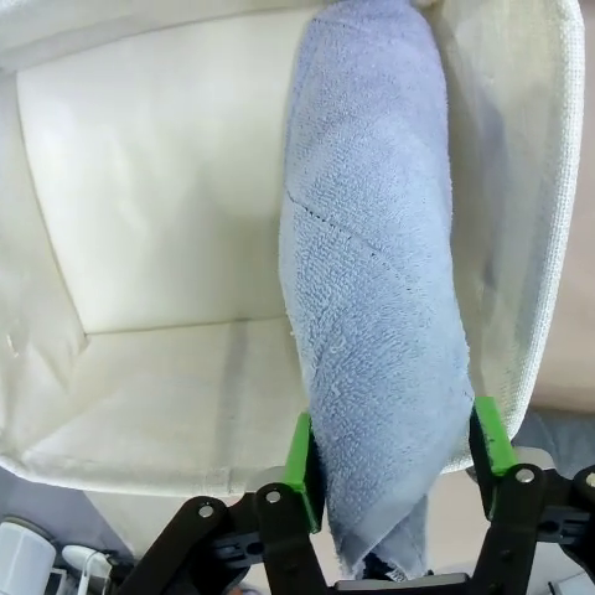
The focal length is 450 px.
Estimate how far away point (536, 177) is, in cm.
14.6
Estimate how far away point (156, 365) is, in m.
0.262
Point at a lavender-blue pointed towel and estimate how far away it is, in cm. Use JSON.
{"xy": [376, 299], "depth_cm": 12.4}
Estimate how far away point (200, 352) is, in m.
0.273
